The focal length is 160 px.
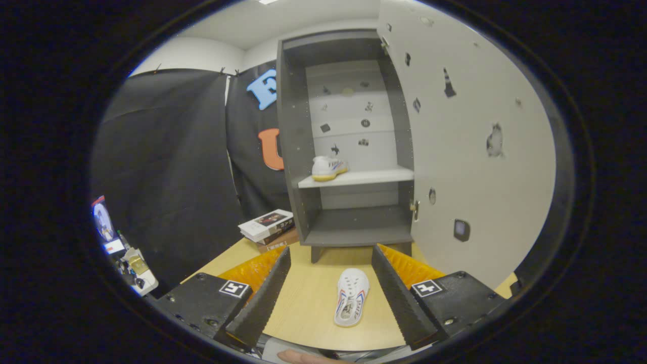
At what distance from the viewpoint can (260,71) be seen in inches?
33.22

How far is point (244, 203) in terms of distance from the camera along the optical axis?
3.508ft

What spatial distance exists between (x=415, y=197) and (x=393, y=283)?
376mm

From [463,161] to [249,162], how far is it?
1098mm

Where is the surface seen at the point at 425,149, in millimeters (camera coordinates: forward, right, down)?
(315, 220, -88)

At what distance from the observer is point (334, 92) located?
58.3 centimetres

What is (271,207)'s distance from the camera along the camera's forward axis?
3.428 ft

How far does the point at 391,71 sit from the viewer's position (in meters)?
0.383

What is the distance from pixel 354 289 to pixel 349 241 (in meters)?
0.177

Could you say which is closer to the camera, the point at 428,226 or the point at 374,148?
the point at 428,226

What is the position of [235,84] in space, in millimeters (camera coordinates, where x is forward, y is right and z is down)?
(875, -732, -894)

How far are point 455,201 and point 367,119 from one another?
0.512 meters

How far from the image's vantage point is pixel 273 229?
65.1cm

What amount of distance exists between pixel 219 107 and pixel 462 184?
1373 millimetres

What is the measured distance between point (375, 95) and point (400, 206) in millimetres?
552

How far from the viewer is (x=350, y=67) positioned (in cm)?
53.6

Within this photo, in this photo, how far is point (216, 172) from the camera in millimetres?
899

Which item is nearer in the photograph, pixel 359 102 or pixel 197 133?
pixel 359 102

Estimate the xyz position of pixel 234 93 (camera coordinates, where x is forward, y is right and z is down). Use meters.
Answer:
(0.889, -0.718, -0.792)

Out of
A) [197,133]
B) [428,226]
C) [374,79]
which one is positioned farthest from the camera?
[197,133]

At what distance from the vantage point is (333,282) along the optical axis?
41.8 centimetres

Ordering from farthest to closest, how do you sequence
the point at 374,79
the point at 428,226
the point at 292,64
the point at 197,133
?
the point at 197,133 → the point at 374,79 → the point at 292,64 → the point at 428,226

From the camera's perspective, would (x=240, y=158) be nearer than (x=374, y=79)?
No
